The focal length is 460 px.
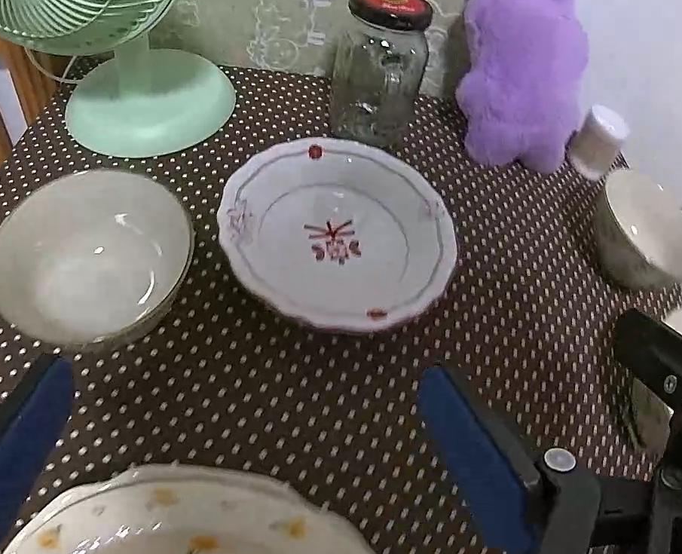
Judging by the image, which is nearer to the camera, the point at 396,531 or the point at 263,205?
the point at 396,531

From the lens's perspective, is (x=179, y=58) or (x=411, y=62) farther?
(x=179, y=58)

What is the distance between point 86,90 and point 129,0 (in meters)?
0.190

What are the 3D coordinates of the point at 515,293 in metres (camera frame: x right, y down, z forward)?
(0.142, 0.016, 0.357)

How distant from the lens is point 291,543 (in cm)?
19.2

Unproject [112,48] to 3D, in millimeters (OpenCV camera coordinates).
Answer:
(-159, -164, 273)

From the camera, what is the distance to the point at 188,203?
0.347m

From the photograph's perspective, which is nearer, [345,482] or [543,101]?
[345,482]

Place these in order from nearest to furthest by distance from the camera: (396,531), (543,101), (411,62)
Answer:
(396,531) < (411,62) < (543,101)

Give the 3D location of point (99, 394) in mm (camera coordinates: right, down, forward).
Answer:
(-144, 76, 250)

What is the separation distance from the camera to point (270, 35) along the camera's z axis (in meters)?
0.446

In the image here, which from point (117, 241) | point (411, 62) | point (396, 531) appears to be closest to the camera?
point (396, 531)

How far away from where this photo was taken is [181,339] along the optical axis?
0.285 metres

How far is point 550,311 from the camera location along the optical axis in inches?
14.03

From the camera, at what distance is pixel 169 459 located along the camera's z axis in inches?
9.46

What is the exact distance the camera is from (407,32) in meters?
0.323

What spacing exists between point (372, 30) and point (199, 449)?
0.321 meters

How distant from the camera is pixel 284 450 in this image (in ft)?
0.848

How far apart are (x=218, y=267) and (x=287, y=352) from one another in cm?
8.0

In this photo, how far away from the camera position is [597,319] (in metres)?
0.360

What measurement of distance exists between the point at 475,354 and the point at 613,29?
41.6 centimetres

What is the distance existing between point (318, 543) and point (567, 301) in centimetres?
28.0

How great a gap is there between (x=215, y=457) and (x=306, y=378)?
0.075 metres
